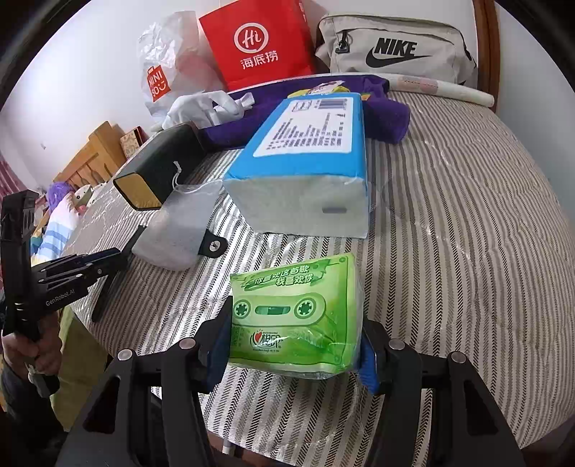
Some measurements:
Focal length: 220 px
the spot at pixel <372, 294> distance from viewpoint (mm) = 128
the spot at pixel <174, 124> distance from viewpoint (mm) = 272
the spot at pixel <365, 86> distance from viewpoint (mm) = 285
